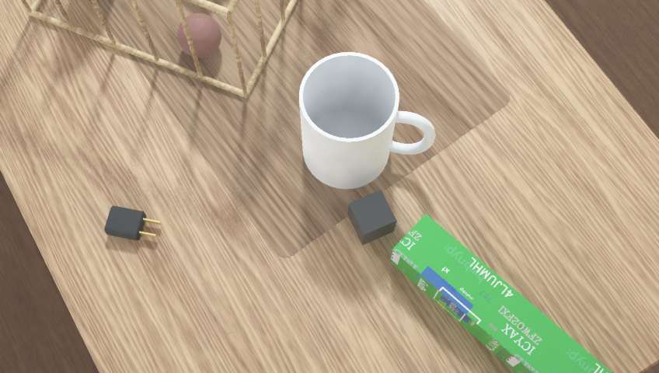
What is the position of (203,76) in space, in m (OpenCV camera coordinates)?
(-0.123, -0.107, 0.763)

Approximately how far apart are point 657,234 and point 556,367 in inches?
6.89

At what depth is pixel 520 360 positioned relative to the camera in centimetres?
63.8

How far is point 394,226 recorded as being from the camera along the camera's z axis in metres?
0.700

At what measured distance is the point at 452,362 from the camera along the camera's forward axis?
0.674 metres

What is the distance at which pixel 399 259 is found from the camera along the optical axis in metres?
0.679

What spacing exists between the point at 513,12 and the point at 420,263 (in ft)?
0.983

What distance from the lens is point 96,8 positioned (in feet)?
2.352

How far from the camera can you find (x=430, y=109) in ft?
2.490

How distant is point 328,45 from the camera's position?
0.784 meters

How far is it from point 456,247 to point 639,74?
4.167 ft

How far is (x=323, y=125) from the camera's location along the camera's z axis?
29.46 inches

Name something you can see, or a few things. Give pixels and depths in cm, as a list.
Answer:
- plug (127, 223): 70.1 cm
- cube (371, 217): 68.6 cm

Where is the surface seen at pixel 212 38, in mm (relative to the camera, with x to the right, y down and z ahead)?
(-112, -142, 748)

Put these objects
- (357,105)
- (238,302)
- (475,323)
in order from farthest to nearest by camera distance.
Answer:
(357,105) > (238,302) > (475,323)

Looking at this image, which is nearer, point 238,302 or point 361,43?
point 238,302

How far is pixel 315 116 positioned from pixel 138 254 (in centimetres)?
20.6

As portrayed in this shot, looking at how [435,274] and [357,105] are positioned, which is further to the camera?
[357,105]
